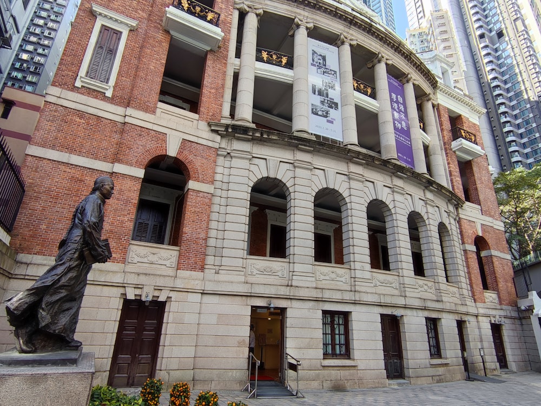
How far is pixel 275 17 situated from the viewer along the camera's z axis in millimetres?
17625

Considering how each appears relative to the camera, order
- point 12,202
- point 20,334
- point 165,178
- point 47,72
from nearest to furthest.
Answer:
point 20,334 < point 12,202 < point 165,178 < point 47,72

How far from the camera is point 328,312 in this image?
42.4ft

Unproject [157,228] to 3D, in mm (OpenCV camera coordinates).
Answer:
(-5410, 1233, 15141)

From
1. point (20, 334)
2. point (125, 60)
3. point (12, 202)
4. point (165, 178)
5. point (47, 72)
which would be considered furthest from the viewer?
point (47, 72)

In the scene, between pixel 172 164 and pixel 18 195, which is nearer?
pixel 18 195

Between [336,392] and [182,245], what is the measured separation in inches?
298

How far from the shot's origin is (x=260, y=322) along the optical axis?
1664 cm

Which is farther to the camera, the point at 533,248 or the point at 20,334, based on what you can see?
the point at 533,248

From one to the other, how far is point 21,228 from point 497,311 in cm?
2453

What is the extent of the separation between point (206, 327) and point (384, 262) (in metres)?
14.6

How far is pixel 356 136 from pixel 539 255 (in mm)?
19872

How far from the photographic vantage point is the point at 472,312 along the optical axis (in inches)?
706

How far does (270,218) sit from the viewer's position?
1758 cm

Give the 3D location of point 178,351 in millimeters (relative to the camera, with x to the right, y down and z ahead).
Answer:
(-2991, 4827, 10297)

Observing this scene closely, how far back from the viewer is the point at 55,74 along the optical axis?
11586 millimetres

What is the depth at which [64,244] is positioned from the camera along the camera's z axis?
511 cm

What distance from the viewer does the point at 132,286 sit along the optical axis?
10.4 metres

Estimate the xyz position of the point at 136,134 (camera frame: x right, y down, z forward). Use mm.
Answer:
(-5130, -2622, 12094)

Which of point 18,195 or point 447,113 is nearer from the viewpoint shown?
point 18,195

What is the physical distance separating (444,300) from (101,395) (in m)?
16.1

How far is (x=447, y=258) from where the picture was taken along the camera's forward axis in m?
18.8

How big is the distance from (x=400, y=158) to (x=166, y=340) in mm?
14749
